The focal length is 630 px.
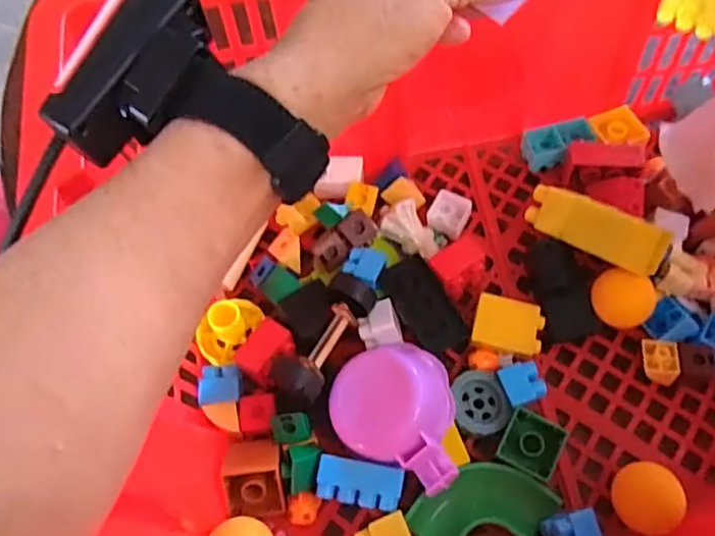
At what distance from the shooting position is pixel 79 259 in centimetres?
19.8

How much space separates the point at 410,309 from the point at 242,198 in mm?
193

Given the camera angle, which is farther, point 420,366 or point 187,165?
point 420,366

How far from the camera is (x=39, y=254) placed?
0.198m

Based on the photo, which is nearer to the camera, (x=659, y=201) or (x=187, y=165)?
(x=187, y=165)

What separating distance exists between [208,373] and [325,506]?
10.4cm

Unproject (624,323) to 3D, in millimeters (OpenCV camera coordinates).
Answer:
(166, 35, 386)

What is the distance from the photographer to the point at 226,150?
215mm

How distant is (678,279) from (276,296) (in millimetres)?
249

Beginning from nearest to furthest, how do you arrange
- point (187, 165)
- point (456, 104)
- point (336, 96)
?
point (187, 165) < point (336, 96) < point (456, 104)

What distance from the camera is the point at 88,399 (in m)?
0.186

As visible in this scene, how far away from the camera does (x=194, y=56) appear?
0.222m

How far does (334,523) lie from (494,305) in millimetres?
159

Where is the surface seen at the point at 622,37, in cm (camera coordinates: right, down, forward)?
(16.5, -14.4, 38.6)

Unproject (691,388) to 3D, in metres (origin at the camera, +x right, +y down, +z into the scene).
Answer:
(0.203, 0.073, 0.376)

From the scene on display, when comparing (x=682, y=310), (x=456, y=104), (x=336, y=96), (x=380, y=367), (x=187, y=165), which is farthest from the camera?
(x=456, y=104)

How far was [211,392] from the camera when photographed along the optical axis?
0.376m

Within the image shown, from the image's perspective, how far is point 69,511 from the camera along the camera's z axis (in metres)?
0.192

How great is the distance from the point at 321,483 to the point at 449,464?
71 millimetres

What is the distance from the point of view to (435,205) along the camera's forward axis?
431mm

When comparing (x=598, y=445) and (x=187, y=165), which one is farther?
(x=598, y=445)

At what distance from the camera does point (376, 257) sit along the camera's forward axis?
0.398 metres

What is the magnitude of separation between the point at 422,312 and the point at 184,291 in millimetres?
207
